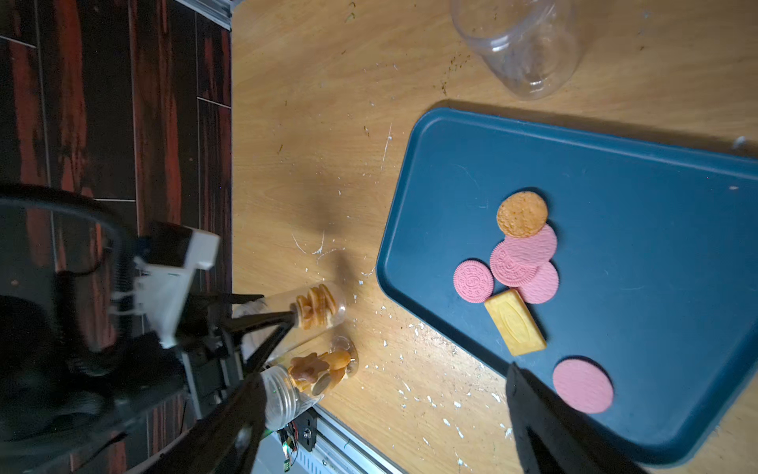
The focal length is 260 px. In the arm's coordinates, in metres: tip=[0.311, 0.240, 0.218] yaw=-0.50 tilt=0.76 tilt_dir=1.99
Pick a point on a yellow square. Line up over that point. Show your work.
Yellow square: at (509, 313)
Where the gripper would land: (510, 287)
Error right in the image ≈ -0.001 m
Error up in the image ≈ -0.023 m
Image right, in the arm's axes = (cos(yaw), sin(yaw)) = (cos(-0.50), sin(-0.50)) = (0.878, -0.479)
Image up, in the arm's axes = (-sin(yaw), cos(yaw)) = (0.479, 0.878)
Move = error right * image right + error up * image up = -0.001 * (0.878, -0.479) + (-0.023) * (0.479, 0.878) = (-0.012, -0.020) m
Goal = tip + move = (0.311, 0.240) + (-0.012, -0.020) = (0.299, 0.220) m
Length of the move = sqrt((-0.012)^2 + (-0.020)^2) = 0.023 m
Lined up before the move (within 0.02 m)? 0.023 >= 0.02, so no
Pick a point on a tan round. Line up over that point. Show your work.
Tan round: at (522, 213)
Where the gripper would land: (510, 287)
Error right in the image ≈ 0.008 m
Error up in the image ≈ 0.066 m
Image right, in the arm's axes = (cos(yaw), sin(yaw)) = (cos(-0.50), sin(-0.50)) = (0.878, -0.479)
Image up, in the arm's axes = (-sin(yaw), cos(yaw)) = (0.479, 0.878)
Move = error right * image right + error up * image up = 0.008 * (0.878, -0.479) + 0.066 * (0.479, 0.878) = (0.039, 0.054) m
Goal = tip + move = (0.311, 0.240) + (0.039, 0.054) = (0.350, 0.294) m
Length of the move = sqrt(0.039^2 + 0.054^2) = 0.067 m
Lined up before the move (within 0.02 m)? 0.067 >= 0.02, so no
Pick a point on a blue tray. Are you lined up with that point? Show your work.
Blue tray: at (653, 221)
Where the gripper would land: (510, 287)
Error right in the image ≈ 0.097 m
Error up in the image ≈ 0.059 m
Image right, in the arm's axes = (cos(yaw), sin(yaw)) = (cos(-0.50), sin(-0.50)) = (0.878, -0.479)
Image up, in the arm's axes = (-sin(yaw), cos(yaw)) = (0.479, 0.878)
Move = error right * image right + error up * image up = 0.097 * (0.878, -0.479) + 0.059 * (0.479, 0.878) = (0.113, 0.005) m
Goal = tip + move = (0.311, 0.240) + (0.113, 0.005) = (0.424, 0.245) m
Length of the move = sqrt(0.113^2 + 0.005^2) = 0.113 m
Lined up (within 0.02 m)? 0.113 >= 0.02, so no
